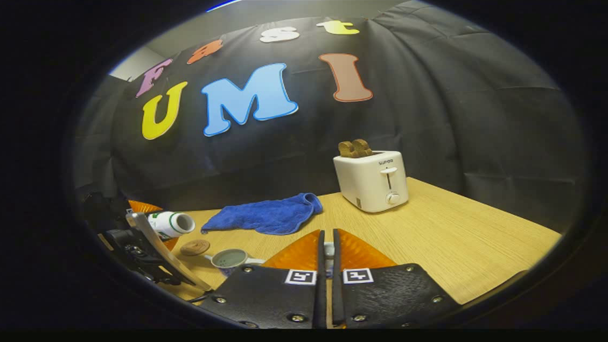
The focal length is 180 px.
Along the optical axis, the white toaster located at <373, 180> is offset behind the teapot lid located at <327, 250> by 23.0 centimetres.
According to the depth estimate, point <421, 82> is 42.6 centimetres from the camera.
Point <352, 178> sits 39.6 centimetres from the camera.
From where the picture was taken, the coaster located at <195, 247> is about 35.7 centimetres away.
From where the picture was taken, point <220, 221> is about 50.1 centimetres away.
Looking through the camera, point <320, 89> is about 54.7 centimetres away.
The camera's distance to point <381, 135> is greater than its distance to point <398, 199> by 23.5 centimetres.
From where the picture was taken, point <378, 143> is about 58.1 centimetres away.
